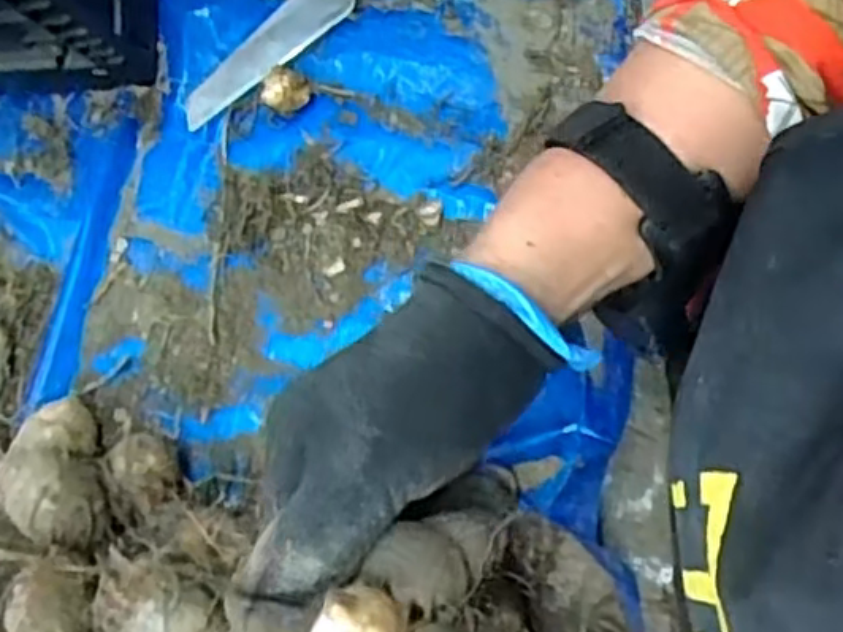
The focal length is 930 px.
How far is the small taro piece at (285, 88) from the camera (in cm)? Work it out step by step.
Opposite edges: (259, 91), (312, 91)
Real span ≈ 2.8 cm
Span in the image = 312 − 259 = 53 px
Distance from the camera = focal length × real span ÷ span in the image = 930 × 2.8 ÷ 53 = 49.1 cm
